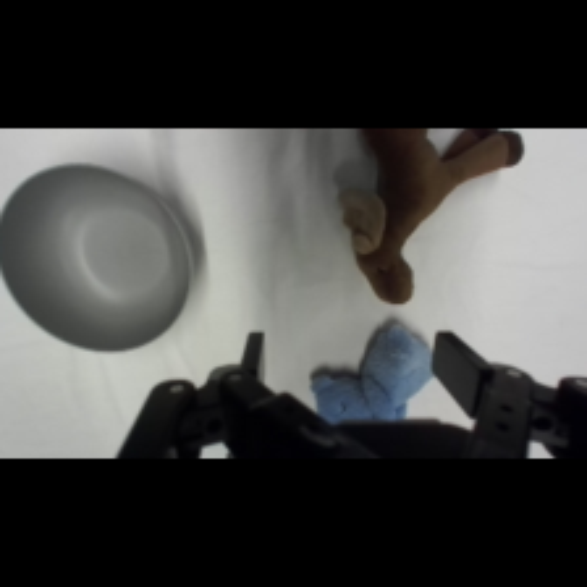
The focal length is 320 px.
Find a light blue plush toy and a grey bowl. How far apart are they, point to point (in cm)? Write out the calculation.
Light blue plush toy: pixel (399, 365), depth: about 34.1 cm
Grey bowl: pixel (95, 258), depth: about 34.3 cm
Gap across the image: about 34.8 cm
Depth gap = 34.3 - 34.1 = 0.2 cm
Total distance = sqrt(gap across the image^2 + depth gap^2) = sqrt(34.8^2 + 0.2^2) = 34.8 cm
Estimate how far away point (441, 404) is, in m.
0.411
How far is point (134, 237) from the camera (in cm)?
33.9
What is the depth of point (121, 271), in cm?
34.9
